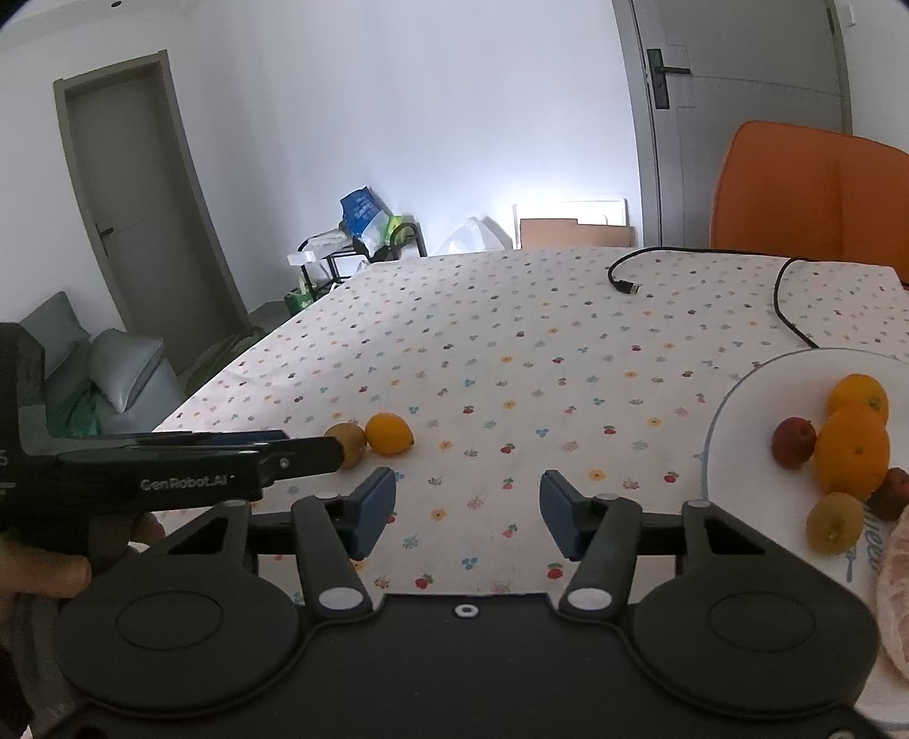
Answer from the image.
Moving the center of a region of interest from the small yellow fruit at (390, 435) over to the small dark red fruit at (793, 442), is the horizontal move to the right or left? right
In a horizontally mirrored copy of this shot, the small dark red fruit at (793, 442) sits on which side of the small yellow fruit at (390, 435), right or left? left
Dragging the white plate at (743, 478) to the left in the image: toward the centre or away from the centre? toward the centre
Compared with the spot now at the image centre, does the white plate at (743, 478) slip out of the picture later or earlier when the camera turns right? later
